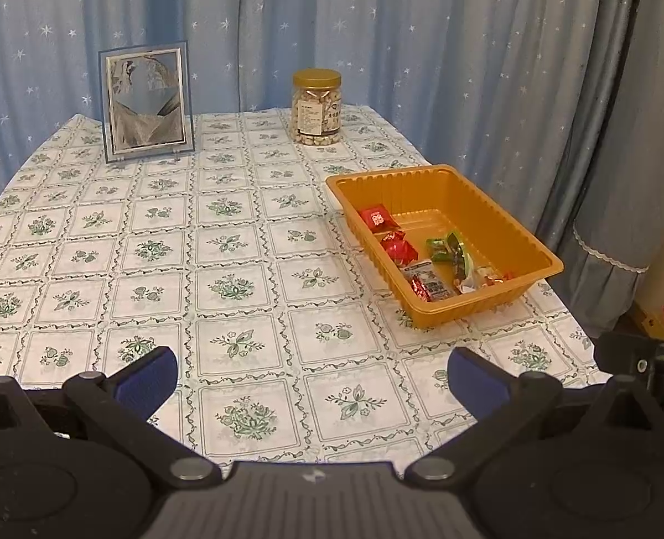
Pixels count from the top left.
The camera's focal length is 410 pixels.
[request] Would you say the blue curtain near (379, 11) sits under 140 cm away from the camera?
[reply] Yes.
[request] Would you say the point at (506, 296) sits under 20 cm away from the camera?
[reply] No.
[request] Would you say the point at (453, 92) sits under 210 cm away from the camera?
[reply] Yes.
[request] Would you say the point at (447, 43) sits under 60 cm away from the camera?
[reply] No.
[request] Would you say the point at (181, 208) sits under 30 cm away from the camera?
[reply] No.
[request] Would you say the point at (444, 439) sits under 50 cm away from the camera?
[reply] Yes.
